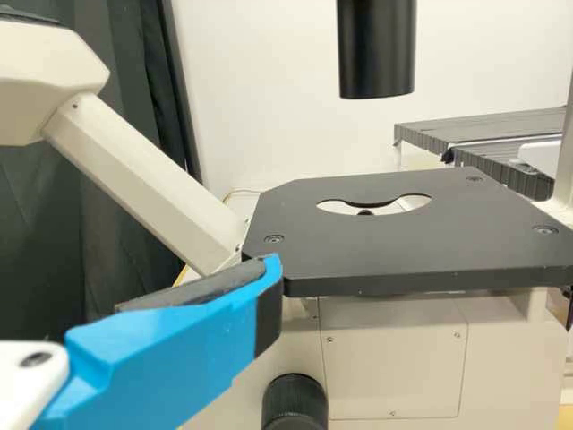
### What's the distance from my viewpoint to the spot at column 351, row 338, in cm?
approximately 23.3 centimeters

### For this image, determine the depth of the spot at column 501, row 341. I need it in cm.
approximately 22.3 centimeters

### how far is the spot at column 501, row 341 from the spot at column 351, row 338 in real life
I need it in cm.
approximately 8.2 centimeters

